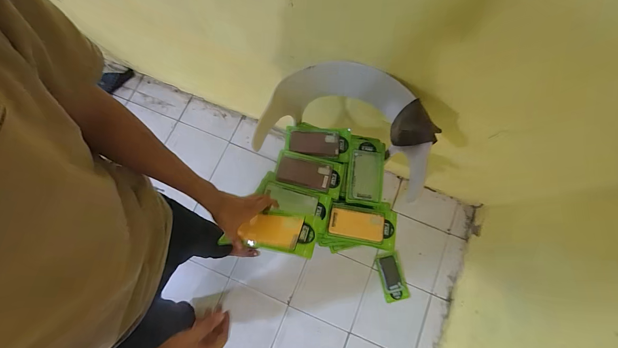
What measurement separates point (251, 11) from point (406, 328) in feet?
4.429

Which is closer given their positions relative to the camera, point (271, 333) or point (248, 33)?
point (248, 33)

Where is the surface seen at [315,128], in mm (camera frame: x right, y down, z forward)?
(21, -154, 939)

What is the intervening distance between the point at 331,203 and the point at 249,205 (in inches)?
12.74

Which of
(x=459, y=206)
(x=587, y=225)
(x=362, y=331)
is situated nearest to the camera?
(x=587, y=225)

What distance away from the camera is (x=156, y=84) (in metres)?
1.480

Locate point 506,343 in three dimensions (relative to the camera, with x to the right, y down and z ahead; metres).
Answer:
(0.717, 0.616, 1.016)

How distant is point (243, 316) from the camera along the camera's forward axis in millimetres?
1246

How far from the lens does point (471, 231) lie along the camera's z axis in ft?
4.510

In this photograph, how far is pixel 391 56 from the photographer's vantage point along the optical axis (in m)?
0.753

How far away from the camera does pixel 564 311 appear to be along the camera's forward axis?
3.030 feet

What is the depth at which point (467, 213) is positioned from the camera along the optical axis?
1.417 m

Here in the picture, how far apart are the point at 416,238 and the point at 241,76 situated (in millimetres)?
1079

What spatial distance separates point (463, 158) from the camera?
1.048m

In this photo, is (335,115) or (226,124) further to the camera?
(226,124)

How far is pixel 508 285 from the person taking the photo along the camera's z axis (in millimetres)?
1097

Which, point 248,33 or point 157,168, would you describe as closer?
point 157,168

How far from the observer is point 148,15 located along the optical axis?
0.929 m

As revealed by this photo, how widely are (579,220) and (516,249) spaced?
23.7 centimetres

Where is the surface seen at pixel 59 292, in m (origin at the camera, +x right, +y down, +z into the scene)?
(-0.249, 0.119, 0.279)

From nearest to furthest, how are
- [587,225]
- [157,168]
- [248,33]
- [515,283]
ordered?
[157,168] < [248,33] < [587,225] < [515,283]

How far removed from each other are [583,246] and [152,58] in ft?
6.045

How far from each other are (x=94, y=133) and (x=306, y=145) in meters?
0.589
